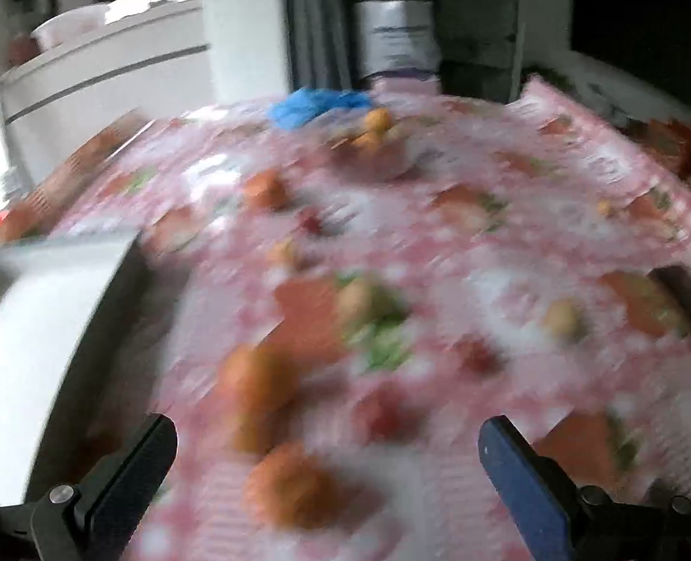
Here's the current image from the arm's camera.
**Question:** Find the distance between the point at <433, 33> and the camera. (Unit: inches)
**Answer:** 47 inches

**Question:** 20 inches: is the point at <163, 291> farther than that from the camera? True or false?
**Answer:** False

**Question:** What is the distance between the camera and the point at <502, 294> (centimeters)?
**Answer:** 23 centimeters

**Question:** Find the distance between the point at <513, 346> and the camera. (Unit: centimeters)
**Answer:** 20 centimeters

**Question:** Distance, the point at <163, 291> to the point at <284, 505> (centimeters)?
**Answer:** 18 centimeters

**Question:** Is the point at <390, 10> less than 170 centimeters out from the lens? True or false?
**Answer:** True

